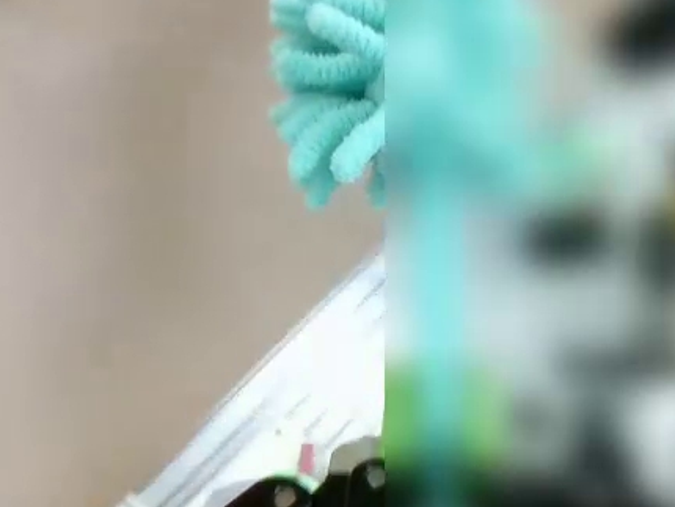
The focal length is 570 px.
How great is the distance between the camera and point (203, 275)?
17.96 inches

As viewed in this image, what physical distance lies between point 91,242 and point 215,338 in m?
0.13

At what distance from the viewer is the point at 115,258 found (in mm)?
426

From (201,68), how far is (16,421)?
1.079 ft

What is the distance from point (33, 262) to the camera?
0.40 m

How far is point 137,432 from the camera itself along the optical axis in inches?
16.60

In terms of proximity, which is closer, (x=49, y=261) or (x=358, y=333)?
(x=49, y=261)

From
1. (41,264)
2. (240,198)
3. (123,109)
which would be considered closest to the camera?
(41,264)

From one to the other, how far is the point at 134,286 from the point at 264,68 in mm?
223

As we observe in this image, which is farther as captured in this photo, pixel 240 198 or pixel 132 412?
pixel 240 198

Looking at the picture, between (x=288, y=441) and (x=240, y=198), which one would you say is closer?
(x=240, y=198)

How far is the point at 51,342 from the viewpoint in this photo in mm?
398

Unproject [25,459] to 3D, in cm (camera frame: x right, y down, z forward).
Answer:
(-24.5, 16.0, 38.0)

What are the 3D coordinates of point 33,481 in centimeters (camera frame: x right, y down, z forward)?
(-24.1, 17.8, 38.0)

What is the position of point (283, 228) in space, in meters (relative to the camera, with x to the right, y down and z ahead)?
(-0.047, -0.022, 0.490)

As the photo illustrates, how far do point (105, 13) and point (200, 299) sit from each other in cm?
25.8

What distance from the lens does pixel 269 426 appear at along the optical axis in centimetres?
60.6

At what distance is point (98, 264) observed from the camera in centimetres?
42.0

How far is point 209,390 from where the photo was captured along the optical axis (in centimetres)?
45.1

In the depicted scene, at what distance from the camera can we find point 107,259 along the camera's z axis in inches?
16.67

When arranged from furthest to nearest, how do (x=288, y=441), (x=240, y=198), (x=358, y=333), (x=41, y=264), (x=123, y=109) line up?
(x=358, y=333)
(x=288, y=441)
(x=240, y=198)
(x=123, y=109)
(x=41, y=264)

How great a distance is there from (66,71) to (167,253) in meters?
0.17

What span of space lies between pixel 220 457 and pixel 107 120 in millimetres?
362
